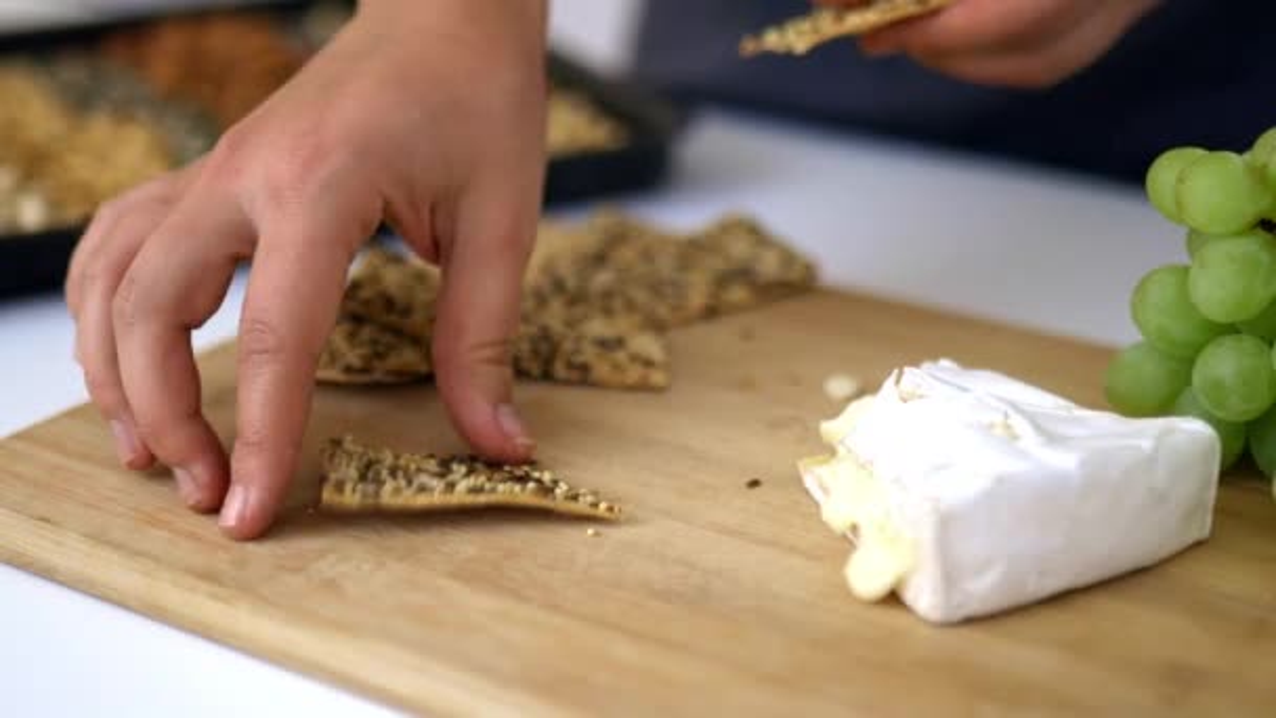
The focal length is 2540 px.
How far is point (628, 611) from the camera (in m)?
0.551
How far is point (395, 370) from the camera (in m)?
0.665
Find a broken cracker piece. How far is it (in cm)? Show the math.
Pixel: (445, 483)
Opposite edges: (324, 473), (620, 509)
Span in pixels = sqrt((620 - 324)^2 + (509 - 473)^2) = 298 px
True span: about 6.8 cm
Distance from the camera = focal length * true span / span in pixels = 2540 * 6.8 / 298 = 58.0 cm
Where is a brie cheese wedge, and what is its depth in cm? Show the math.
Pixel: (1004, 490)
Opposite edges: (806, 486), (1214, 494)
Span in pixels = sqrt((1214 - 806)^2 + (494 - 486)^2) = 408 px
True span: about 9.0 cm
Distance from the camera = focal length * true span / span in pixels = 2540 * 9.0 / 408 = 56.0 cm
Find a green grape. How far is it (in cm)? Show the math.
Pixel: (1172, 313)
Opposite edges: (1146, 273), (1197, 351)
Span in pixels = sqrt((1197 - 1146)^2 + (351 - 273)^2) = 93 px
True span: about 2.3 cm
Distance from the camera = focal length * true span / span in pixels = 2540 * 2.3 / 93 = 62.8 cm
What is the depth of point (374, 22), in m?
0.631
